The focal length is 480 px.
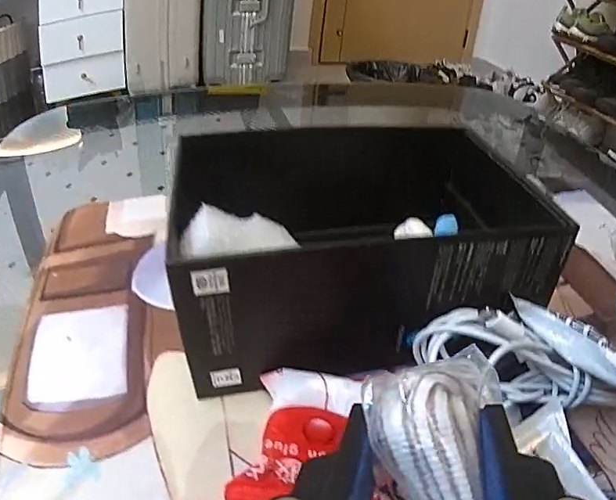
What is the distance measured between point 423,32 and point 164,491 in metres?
2.635

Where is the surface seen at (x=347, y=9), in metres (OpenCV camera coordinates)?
(0.134, -1.211, 2.217)

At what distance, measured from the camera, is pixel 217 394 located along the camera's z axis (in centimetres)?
20.3

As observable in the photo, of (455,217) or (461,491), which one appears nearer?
(461,491)

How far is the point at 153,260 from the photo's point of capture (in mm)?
285

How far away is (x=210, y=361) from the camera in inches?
7.49

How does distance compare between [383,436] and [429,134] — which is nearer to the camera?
[383,436]

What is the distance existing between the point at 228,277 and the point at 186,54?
179.0 centimetres

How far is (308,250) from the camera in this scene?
0.560 feet

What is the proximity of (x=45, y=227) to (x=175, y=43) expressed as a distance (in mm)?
1592

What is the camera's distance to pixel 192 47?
1.712 meters

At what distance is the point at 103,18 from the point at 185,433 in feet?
5.957

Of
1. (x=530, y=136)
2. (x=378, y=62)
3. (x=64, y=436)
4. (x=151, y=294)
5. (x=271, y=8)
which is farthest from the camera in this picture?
(x=271, y=8)

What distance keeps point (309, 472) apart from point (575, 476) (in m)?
0.098

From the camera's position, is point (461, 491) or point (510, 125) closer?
point (461, 491)

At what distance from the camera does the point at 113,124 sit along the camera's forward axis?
1.616 feet

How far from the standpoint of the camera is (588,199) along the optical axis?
1.231ft

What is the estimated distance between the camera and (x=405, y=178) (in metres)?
0.294

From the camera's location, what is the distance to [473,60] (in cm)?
247.4

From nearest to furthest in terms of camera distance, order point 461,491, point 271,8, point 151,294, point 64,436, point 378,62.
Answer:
point 461,491 → point 64,436 → point 151,294 → point 378,62 → point 271,8

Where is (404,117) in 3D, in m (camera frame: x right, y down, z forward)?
(0.106, -0.155, 0.539)

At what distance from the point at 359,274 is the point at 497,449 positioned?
0.102 m

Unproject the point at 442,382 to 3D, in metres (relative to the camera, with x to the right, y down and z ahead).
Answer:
(0.031, 0.031, 0.108)
